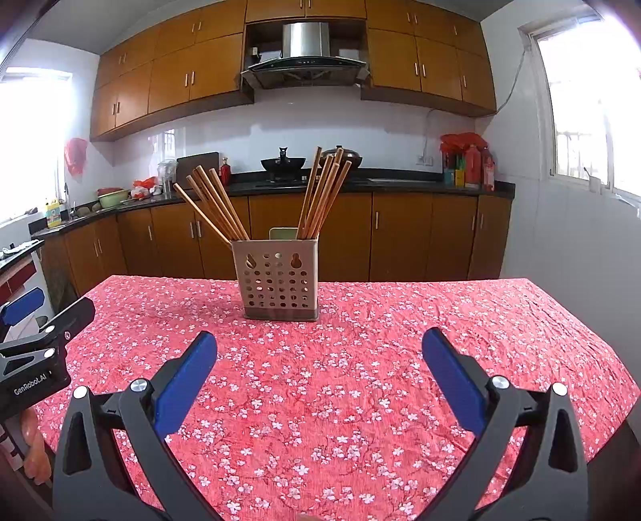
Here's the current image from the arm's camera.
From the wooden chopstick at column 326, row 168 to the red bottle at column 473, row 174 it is 181.3 centimeters.
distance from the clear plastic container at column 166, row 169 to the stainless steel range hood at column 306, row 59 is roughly 143.0 centimeters
